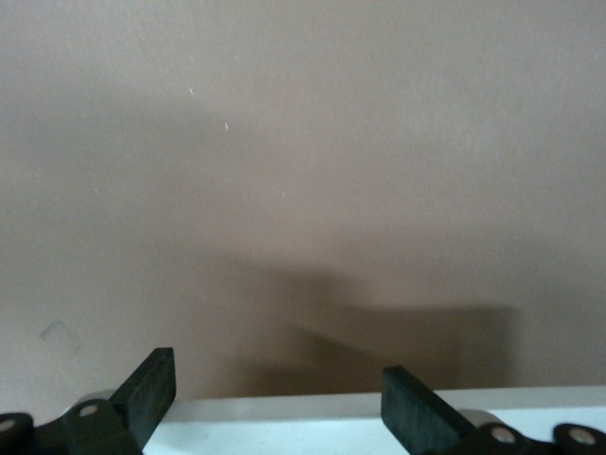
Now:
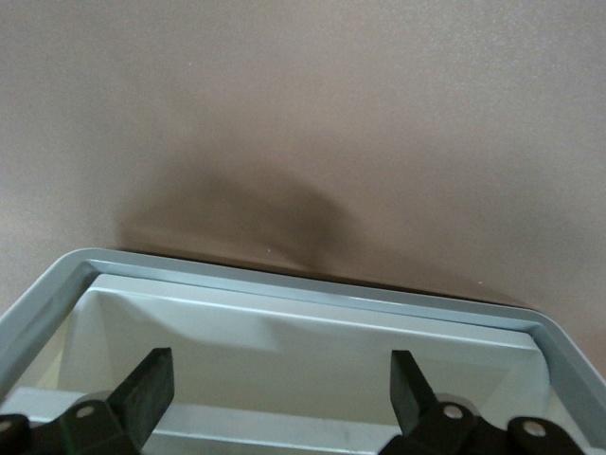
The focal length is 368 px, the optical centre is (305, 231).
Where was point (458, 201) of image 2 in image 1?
[449, 365]
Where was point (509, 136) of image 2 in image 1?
[471, 313]
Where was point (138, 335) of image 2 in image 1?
out of view
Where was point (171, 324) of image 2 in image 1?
out of view
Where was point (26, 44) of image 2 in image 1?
[119, 316]
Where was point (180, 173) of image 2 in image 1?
[228, 382]
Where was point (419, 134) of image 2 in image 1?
[403, 324]
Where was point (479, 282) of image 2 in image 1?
hidden
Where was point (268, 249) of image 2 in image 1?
hidden
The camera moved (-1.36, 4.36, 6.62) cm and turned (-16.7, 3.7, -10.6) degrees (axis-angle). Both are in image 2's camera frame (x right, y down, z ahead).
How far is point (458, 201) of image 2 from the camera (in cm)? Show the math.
Same point in image 1: (449, 365)
Lens distortion: small
With the camera's turn undone = (449, 365) rotated by (16.7, -3.7, 10.6) degrees = (399, 271)
Disparity in y = 271 - 201 = 70 px
Pixels from centre = 271 - 231 = 40 px
Depth = (focal length * move down - pixels from centre * move ahead) / disparity = (368 * 4.36 - 40 * 6.62) / 70 = (1604.48 - 264.8) / 70 = 1339.68 / 70 = 19.1 cm
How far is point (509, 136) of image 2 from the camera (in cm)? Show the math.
Same point in image 1: (471, 313)
Lens distortion: small
With the camera's turn undone = (471, 313) rotated by (16.7, -3.7, 10.6) degrees = (431, 230)
Disparity in y = 230 - 136 = 94 px
Pixels from centre = 230 - 231 = -1 px
Depth = (focal length * move down - pixels from centre * move ahead) / disparity = (368 * 4.36 - (-1) * 6.62) / 94 = (1604.48 - (-6.62)) / 94 = 1611.1 / 94 = 17.1 cm
